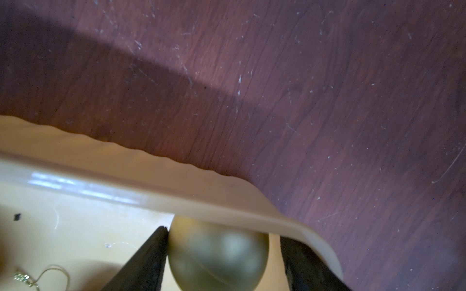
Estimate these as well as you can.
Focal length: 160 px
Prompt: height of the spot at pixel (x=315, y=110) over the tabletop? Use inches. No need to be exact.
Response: Its height is 0 inches.

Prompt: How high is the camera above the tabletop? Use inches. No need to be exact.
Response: It's 4 inches up.

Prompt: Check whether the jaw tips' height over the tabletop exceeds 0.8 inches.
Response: Yes.

